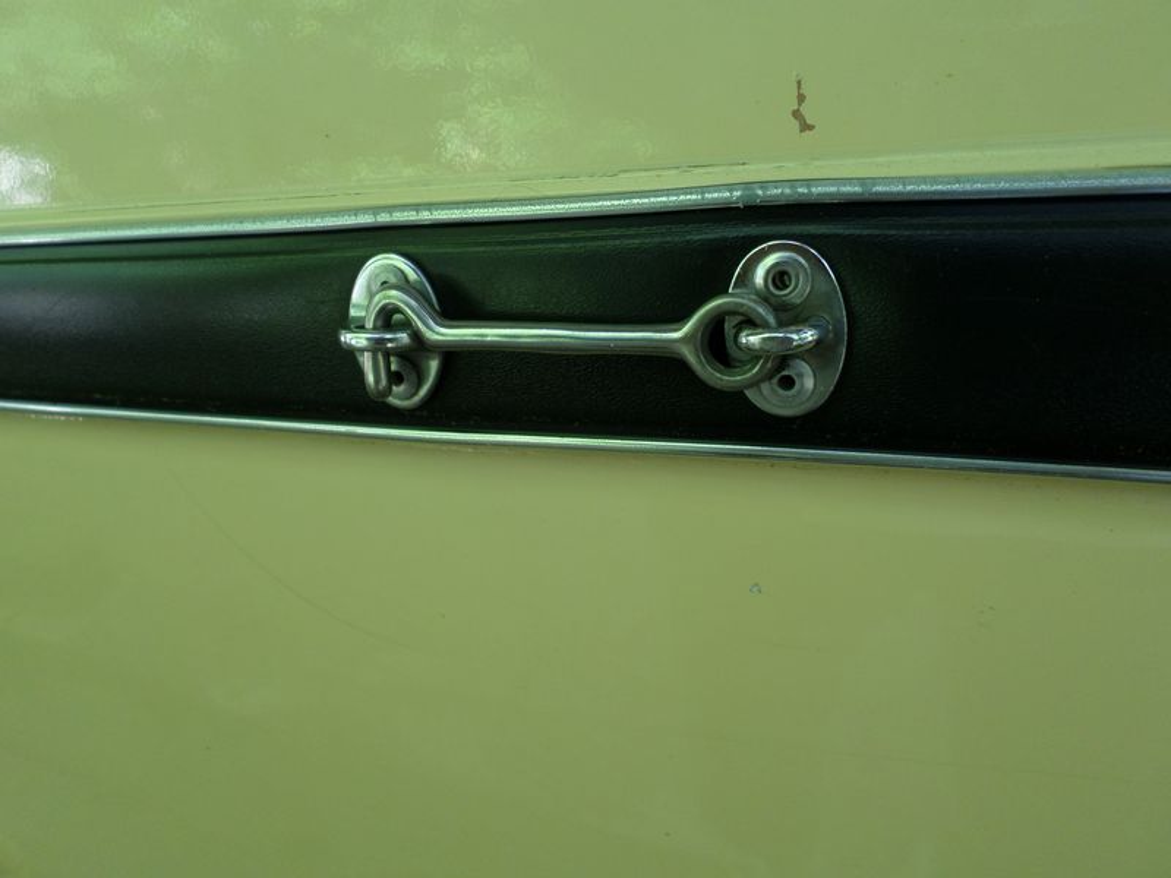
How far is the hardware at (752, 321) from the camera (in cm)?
19.5
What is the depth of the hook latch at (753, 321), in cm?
19.5
